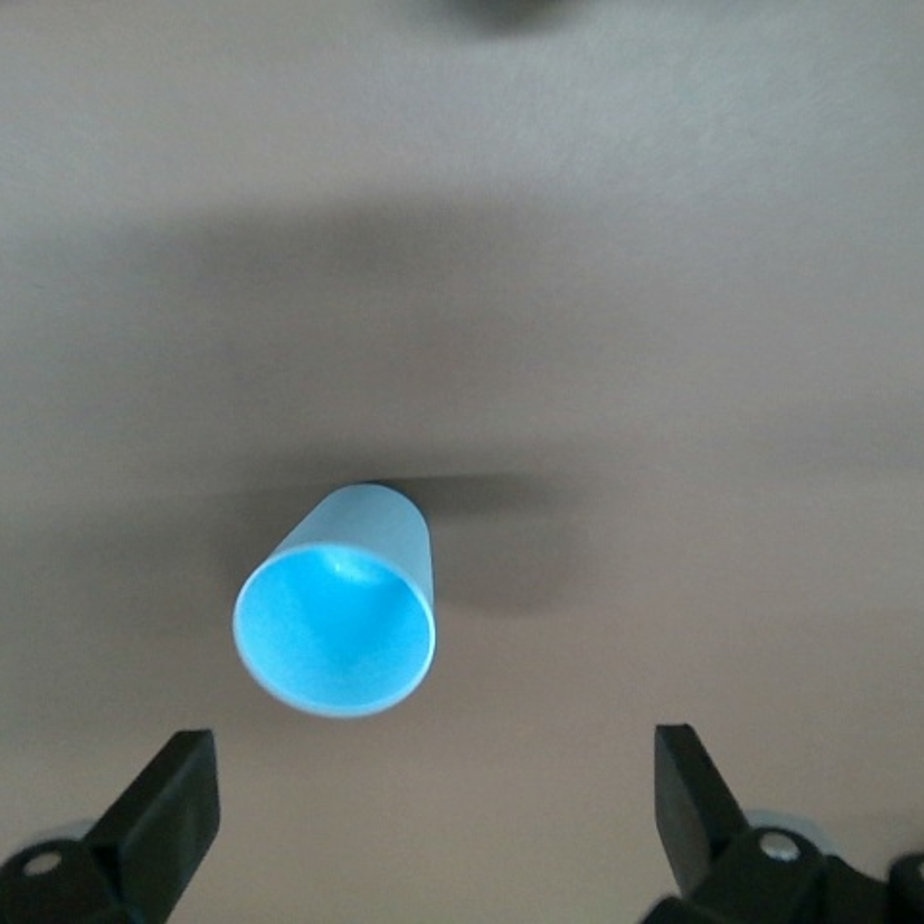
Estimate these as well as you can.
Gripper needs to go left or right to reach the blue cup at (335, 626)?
Hmm, left.
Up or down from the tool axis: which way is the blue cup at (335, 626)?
The gripper should go down.
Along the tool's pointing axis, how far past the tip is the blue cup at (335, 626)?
Around 0.176m forward.
